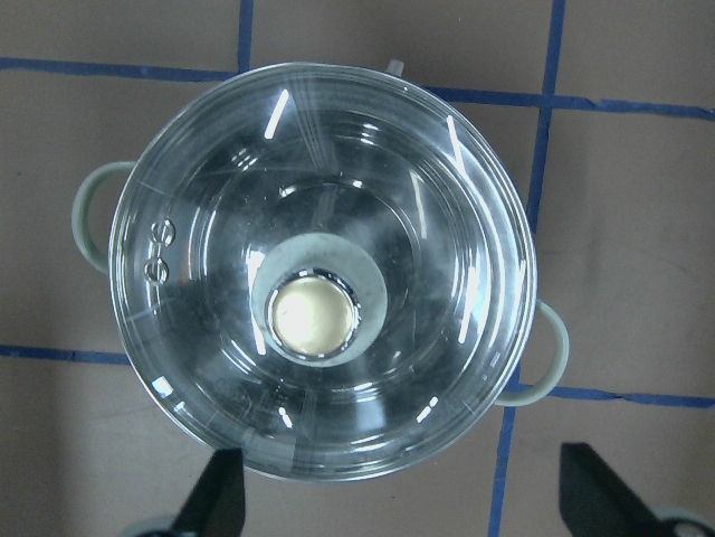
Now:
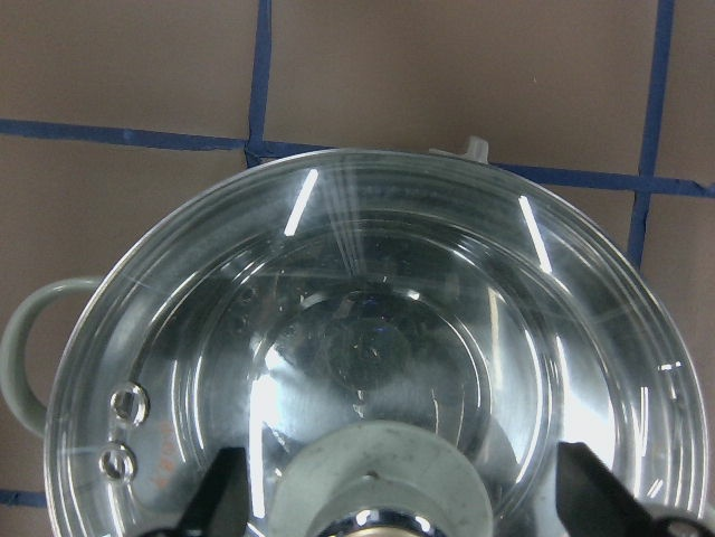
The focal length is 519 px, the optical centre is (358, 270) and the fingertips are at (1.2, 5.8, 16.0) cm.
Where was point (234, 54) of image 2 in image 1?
[224, 5]
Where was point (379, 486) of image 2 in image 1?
[314, 262]
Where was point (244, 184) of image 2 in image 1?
[229, 88]
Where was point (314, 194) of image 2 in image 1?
[282, 96]
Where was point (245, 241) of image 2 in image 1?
[232, 134]
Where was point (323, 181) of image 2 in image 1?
[289, 86]
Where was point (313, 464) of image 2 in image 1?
[276, 258]
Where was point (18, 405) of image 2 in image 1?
[85, 249]
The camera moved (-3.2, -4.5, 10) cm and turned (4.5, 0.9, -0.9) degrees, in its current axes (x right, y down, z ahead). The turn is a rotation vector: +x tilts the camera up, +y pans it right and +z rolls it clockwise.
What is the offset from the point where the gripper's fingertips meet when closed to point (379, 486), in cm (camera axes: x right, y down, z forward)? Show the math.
Match in image 1: (314, 262)
Lens distortion: small
Corrected for the turn = (314, 262) rotated by (-4.5, -0.9, 0.9) degrees = (305, 302)
Disparity in y = 302 - 486 = -184 px
Pixels from centre = 302 - 270 = 32 px
Depth = (focal length × move down - pixels from centre × move ahead) / disparity = (519 × (-4.5) - 32 × 10) / (-184) = (-2335.5 - 320) / (-184) = -2655.5 / (-184) = 14.4 cm
Right of the camera = (x - centre x) × depth / focal length = (379 - 358) × 14.4 / 519 = 0.6 cm
Down from the camera = (y - centre y) × depth / focal length = (486 - 270) × 14.4 / 519 = 6.0 cm
From the fingertips = (right, down, depth) - fingertips = (0.6, 6.0, 14.4) - (1.2, 5.8, 16.0) = (-0.6, 0.2, -1.6) cm
If I closed now, would that point be between the fingertips? yes
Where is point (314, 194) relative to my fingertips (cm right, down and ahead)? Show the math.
Match in image 1: (282, 96)
Lens distortion: small
Corrected for the turn = (282, 96) rotated by (-4.5, -0.9, 0.9) degrees = (278, 139)
Disparity in y = 139 - 194 = -55 px
Pixels from centre = 139 - 270 = -131 px
Depth = (focal length × move down - pixels from centre × move ahead) / disparity = (519 × (-4.5) - (-131) × 10) / (-55) = (-2335.5 - (-1310)) / (-55) = -1025.5 / (-55) = 18.6 cm
Right of the camera = (x - centre x) × depth / focal length = (314 - 358) × 18.6 / 519 = -1.6 cm
Down from the camera = (y - centre y) × depth / focal length = (194 - 270) × 18.6 / 519 = -2.7 cm
From the fingertips = (right, down, depth) - fingertips = (-1.6, -2.7, 18.6) - (1.2, 5.8, 16.0) = (-2.8, -8.5, 2.6) cm
If I closed now, would that point be between the fingertips? no
